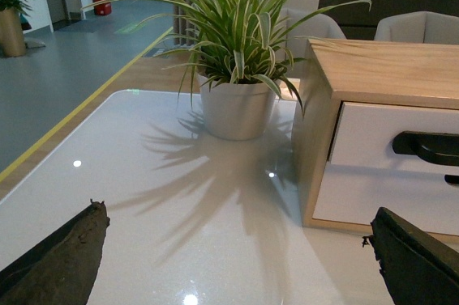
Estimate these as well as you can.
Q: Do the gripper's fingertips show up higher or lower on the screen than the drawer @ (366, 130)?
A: Lower
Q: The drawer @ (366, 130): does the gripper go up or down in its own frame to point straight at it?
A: Down
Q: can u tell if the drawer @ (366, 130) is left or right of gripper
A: Right
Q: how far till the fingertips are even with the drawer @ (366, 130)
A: 9.5 inches
